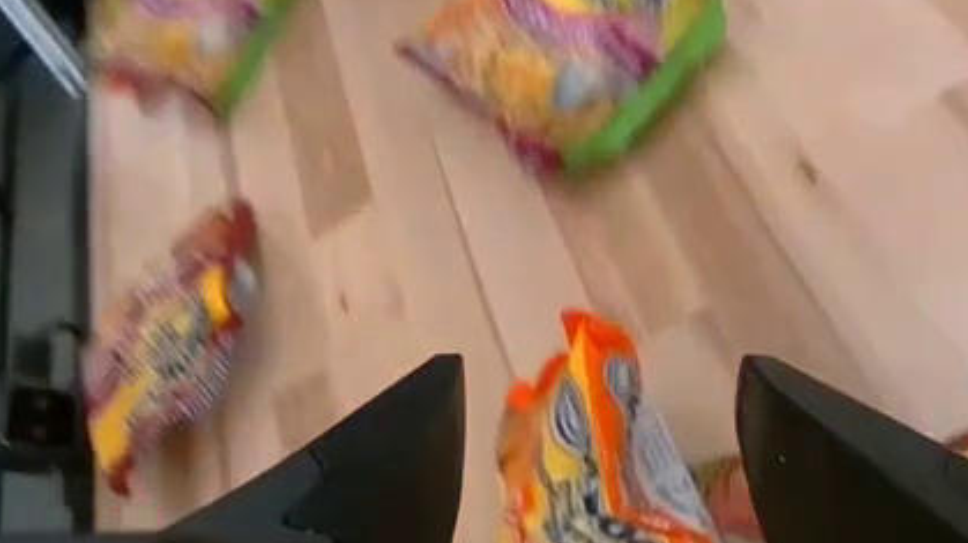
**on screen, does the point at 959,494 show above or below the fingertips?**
In the 2D image, the point at 959,494 is below the fingertips.

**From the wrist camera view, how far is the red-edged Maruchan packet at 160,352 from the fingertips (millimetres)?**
Estimated at 354 millimetres.

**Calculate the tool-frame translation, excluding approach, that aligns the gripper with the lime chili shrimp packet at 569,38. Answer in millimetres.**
The gripper should go 5 millimetres right and 32 millimetres up.

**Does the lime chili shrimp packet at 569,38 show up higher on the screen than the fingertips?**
Yes.

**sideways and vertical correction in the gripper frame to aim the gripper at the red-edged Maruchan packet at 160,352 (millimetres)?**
You'd move 209 millimetres left and 128 millimetres down.

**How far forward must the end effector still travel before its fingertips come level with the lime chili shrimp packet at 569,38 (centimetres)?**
Something like 25.6 centimetres.

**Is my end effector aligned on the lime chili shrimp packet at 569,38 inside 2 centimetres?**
no

